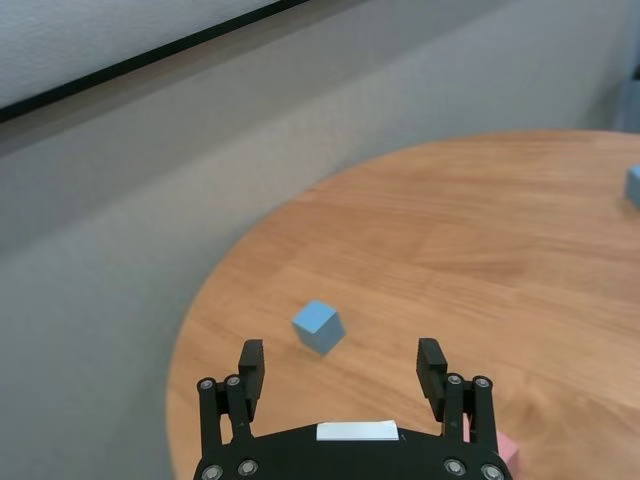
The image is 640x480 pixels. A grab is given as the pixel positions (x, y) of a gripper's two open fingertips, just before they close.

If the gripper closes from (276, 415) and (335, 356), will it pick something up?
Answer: No

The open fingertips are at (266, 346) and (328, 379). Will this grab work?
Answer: No

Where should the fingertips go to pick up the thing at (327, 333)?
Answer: [[276, 340], [358, 347]]

